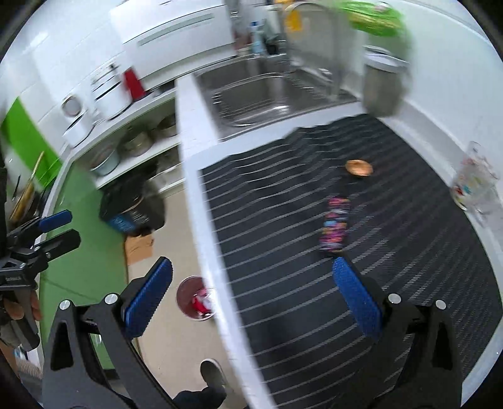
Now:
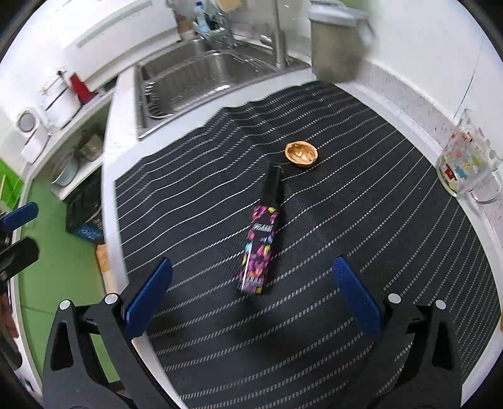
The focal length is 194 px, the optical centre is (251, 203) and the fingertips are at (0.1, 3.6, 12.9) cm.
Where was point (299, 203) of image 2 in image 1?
[359, 203]
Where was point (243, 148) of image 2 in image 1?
[317, 160]
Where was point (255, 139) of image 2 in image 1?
[324, 155]
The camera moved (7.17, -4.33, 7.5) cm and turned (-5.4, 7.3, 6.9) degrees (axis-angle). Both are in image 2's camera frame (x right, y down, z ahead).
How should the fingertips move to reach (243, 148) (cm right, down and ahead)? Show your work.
Same point in image 1: (317, 160)
Lens distortion: too large to triangulate
Estimated depth ≈ 23.6 cm
Right of the camera ≈ -1.1 cm
Down from the camera ≈ -6.9 cm
From the fingertips = (right, down, depth) - fingertips = (-1.1, -6.9, 23.6) - (0.1, 3.6, 12.9) = (-1.2, -10.5, 10.7) cm
Would closing now pinch that exact spot? no
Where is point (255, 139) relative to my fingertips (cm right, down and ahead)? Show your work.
Same point in image 1: (324, 155)
Lens distortion: too large to triangulate
Estimated depth ≈ 23.7 cm
Right of the camera ≈ 0.4 cm
Down from the camera ≈ -8.1 cm
From the fingertips = (right, down, depth) - fingertips = (0.4, -8.1, 23.7) - (0.1, 3.6, 12.9) = (0.3, -11.7, 10.8) cm
Would closing now pinch that exact spot? no
